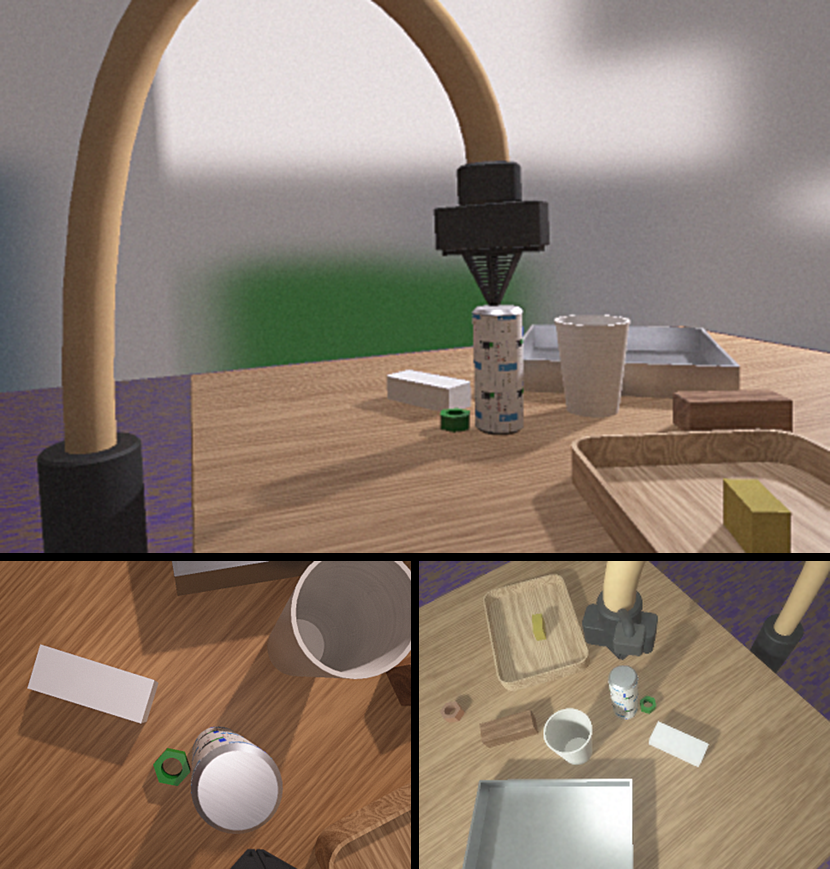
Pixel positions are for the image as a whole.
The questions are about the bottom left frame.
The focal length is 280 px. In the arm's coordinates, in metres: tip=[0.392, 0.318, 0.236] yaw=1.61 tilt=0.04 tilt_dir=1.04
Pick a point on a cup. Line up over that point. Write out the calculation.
Cup: pixel (347, 620)
Going straight down, the gripper lands at: (226, 784)
Error right in the picture ≈ 0.095 m
Error up in the picture ≈ 0.159 m
Picture right, in the arm's axes = (cos(yaw), sin(yaw)) = (cos(1.61), sin(1.61)) = (-0.039, 0.999)
Picture up, in the arm's axes = (-sin(yaw), cos(yaw)) = (-0.999, -0.039)
Move = error right * picture right + error up * picture up = 0.095 * (-0.039, 0.999) + 0.159 * (-0.999, -0.039) = (-0.163, 0.089) m
Goal = tip + move = (0.392, 0.318) + (-0.163, 0.089) = (0.229, 0.407) m
Length of the move = sqrt((-0.163)^2 + 0.089^2) = 0.186 m
Already lined up (within 0.02 m)? 0.186 >= 0.02, so no
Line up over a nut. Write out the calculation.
Nut: pixel (168, 777)
Going straight down, the gripper lands at: (226, 784)
Error right in the picture ≈ -0.060 m
Error up in the picture ≈ 0.009 m
Picture right, in the arm's axes = (cos(yaw), sin(yaw)) = (cos(1.61), sin(1.61)) = (-0.039, 0.999)
Picture up, in the arm's axes = (-sin(yaw), cos(yaw)) = (-0.999, -0.039)
Move = error right * picture right + error up * picture up = -0.060 * (-0.039, 0.999) + 0.009 * (-0.999, -0.039) = (-0.007, -0.060) m
Goal = tip + move = (0.392, 0.318) + (-0.007, -0.060) = (0.385, 0.258) m
Length of the move = sqrt((-0.007)^2 + (-0.060)^2) = 0.060 m
Already lined up (within 0.02 m)? 0.060 >= 0.02, so no
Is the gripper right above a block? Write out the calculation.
Block: pixel (92, 684)
Going straight down, the gripper lands at: (226, 784)
Error right in the picture ≈ -0.128 m
Error up in the picture ≈ 0.097 m
Picture right, in the arm's axes = (cos(yaw), sin(yaw)) = (cos(1.61), sin(1.61)) = (-0.039, 0.999)
Picture up, in the arm's axes = (-sin(yaw), cos(yaw)) = (-0.999, -0.039)
Move = error right * picture right + error up * picture up = -0.128 * (-0.039, 0.999) + 0.097 * (-0.999, -0.039) = (-0.092, -0.132) m
Goal = tip + move = (0.392, 0.318) + (-0.092, -0.132) = (0.300, 0.186) m
Length of the move = sqrt((-0.092)^2 + (-0.132)^2) = 0.161 m
Lined up (within 0.02 m)? 0.161 >= 0.02, so no
